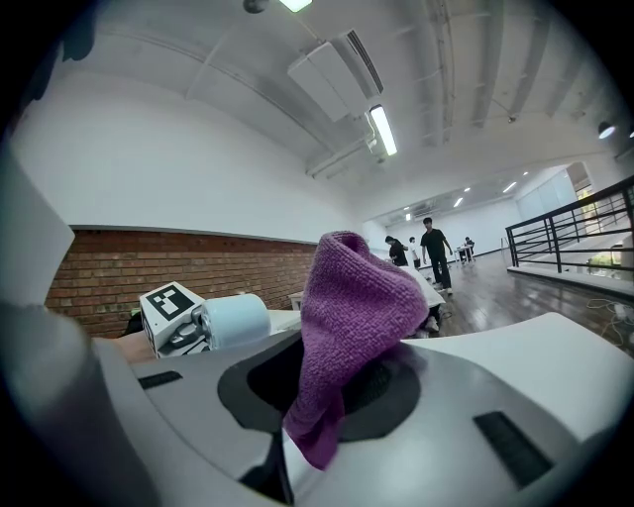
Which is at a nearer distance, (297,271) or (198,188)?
(198,188)

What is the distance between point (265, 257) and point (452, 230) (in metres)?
7.19

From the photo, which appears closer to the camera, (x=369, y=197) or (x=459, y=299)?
(x=459, y=299)

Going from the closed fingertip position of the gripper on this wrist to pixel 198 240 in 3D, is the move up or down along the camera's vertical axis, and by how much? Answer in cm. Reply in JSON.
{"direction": "up", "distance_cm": 20.2}

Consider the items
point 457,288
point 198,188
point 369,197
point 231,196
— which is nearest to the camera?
point 198,188

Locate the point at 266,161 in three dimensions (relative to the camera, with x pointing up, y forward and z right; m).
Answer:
(1.240, 1.699, -0.700)

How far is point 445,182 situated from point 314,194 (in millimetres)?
2954

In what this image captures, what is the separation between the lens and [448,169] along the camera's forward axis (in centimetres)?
248.9

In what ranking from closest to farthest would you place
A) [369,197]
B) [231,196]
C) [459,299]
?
1. [231,196]
2. [459,299]
3. [369,197]

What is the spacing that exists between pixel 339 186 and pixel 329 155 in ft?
3.46

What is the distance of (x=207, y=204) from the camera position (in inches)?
42.15

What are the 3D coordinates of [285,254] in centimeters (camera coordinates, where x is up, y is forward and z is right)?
(2.9, 186.6, -44.3)

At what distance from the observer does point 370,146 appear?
1.93 meters

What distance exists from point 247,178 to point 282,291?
1.34m

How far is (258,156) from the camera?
5.215 ft

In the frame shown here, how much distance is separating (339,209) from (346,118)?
5.608 ft

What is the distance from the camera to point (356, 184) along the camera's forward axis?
365.6 cm

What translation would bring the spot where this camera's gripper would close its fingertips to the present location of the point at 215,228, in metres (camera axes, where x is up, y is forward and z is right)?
(0.300, 1.002, -0.884)

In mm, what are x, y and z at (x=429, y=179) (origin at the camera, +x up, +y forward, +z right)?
(1775, 2771, 2475)

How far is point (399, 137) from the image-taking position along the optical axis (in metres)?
2.35

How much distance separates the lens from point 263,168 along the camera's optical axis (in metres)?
1.63

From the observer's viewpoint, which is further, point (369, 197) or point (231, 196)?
point (369, 197)

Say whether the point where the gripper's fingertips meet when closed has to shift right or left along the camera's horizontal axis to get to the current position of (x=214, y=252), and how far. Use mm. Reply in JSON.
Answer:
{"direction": "left", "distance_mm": 947}

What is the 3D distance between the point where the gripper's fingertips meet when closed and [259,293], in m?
1.53

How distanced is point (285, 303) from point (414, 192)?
354.9 centimetres

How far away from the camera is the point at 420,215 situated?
5.17 metres

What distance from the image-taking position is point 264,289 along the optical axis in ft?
5.03
